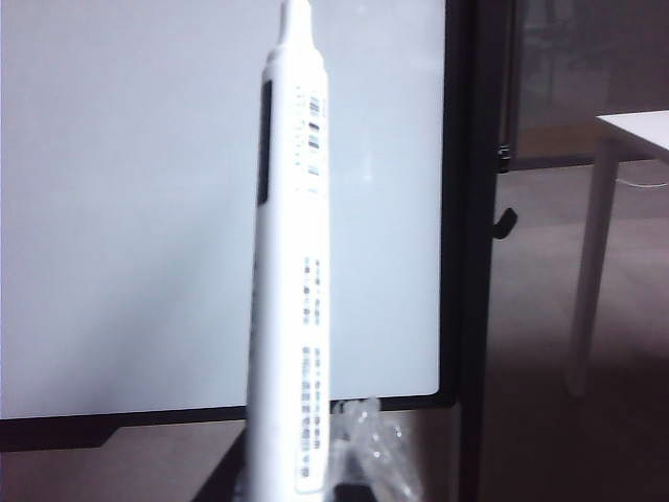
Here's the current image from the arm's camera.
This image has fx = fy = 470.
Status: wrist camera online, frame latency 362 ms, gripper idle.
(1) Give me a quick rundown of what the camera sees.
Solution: A slim white pen-like object with printed labels stands upright close to the camera, with some clear crinkled plastic near its lower end. Behind it is a large pale panel with a dark frame. Part of a white table is visible at the right, over a greyish floor.
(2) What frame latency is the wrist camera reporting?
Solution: The wrist camera is reporting a frame latency of 362 ms.
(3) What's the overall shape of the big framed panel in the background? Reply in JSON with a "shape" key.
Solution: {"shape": "rectangle"}
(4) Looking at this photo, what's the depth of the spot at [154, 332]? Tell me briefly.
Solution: Looks like 0.424 m.
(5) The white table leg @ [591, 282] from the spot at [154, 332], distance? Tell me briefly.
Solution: Roughly 1.149 m in a straight line.
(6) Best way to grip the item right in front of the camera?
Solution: Grip it gently around the middle of its slim body, keeping pressure off the narrow tip.
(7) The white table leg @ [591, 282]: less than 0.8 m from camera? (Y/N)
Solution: N.
